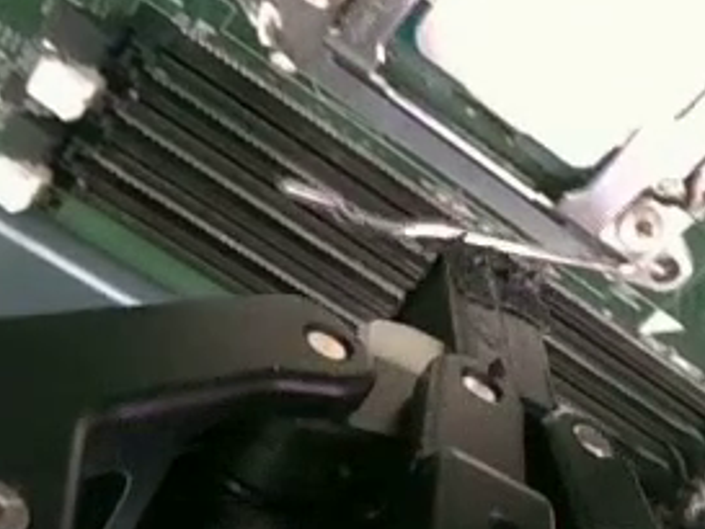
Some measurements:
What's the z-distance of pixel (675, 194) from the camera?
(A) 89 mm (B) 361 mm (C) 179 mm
(C)
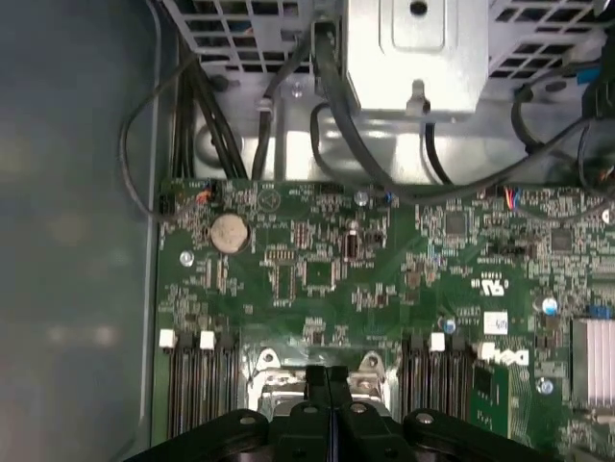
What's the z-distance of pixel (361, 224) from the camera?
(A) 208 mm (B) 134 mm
(A)
